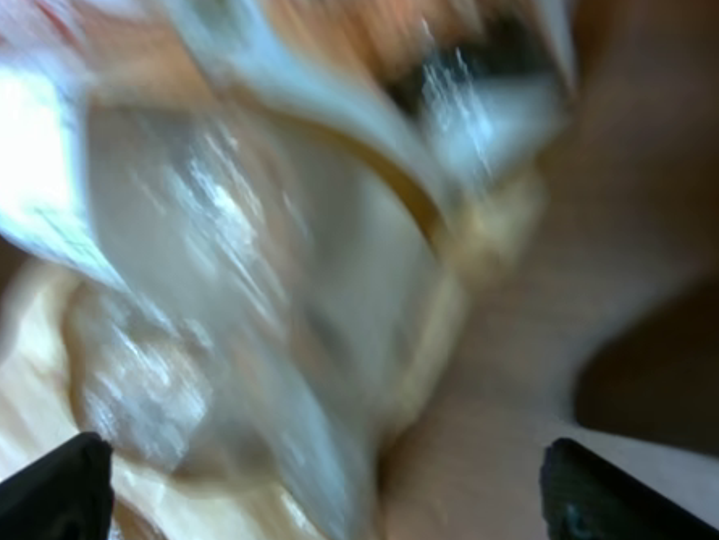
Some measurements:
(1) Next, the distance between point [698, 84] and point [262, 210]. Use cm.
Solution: It's about 7.0 centimeters.
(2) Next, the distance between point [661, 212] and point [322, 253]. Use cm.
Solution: It's about 5.6 centimeters.
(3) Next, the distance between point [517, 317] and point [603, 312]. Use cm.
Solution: It's about 1.5 centimeters.
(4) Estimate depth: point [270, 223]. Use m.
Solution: Looks like 0.098 meters.
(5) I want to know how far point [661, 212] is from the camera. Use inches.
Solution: Its depth is about 3.2 inches.
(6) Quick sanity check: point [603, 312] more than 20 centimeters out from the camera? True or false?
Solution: false
